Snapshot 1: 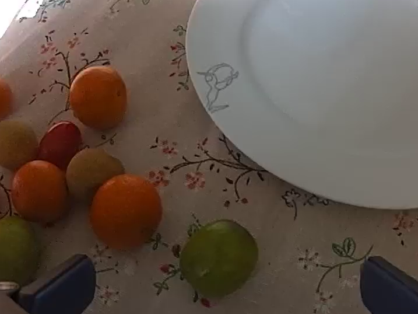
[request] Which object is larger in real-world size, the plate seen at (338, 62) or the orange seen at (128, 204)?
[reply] The plate
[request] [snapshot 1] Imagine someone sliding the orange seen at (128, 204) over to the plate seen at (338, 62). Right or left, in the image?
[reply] Right
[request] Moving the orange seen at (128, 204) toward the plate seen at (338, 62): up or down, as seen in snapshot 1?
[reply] Up
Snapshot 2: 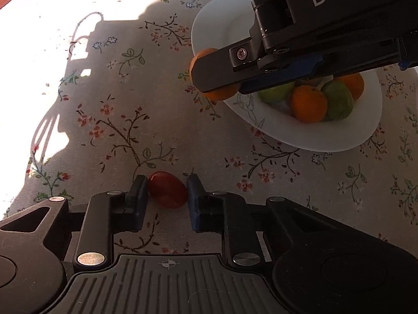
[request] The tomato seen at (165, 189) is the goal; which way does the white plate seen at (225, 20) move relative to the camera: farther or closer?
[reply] Closer
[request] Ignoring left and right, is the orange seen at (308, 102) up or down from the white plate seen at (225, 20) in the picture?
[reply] Down
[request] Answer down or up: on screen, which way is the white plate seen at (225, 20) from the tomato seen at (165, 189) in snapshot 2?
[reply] Up
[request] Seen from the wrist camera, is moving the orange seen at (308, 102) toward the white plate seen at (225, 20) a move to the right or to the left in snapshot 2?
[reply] Left
